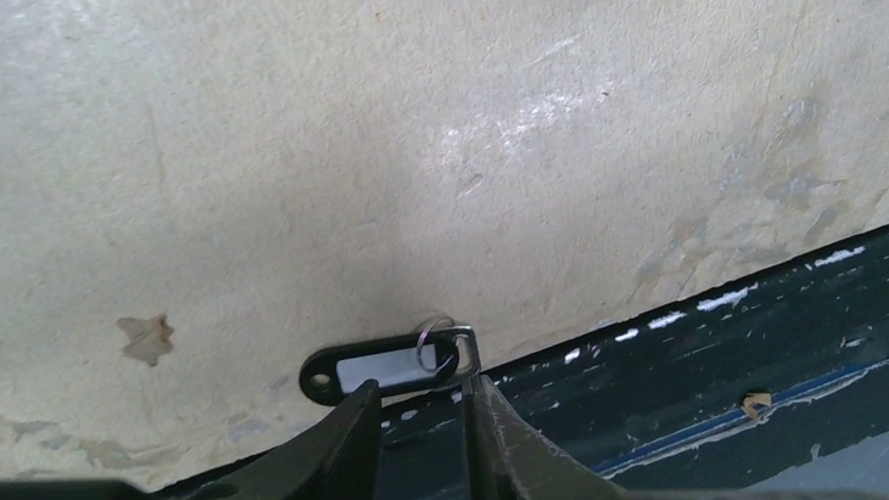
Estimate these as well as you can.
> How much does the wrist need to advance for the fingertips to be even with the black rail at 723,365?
3.1 centimetres forward.
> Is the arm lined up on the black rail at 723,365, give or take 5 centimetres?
Nope
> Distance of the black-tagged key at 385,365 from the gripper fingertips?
Distance is 1.9 centimetres.
